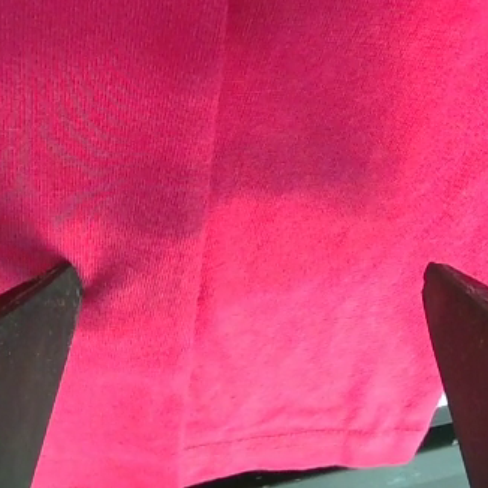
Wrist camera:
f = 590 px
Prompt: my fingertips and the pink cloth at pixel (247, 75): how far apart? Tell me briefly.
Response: About 0.05 meters from the pink cloth.

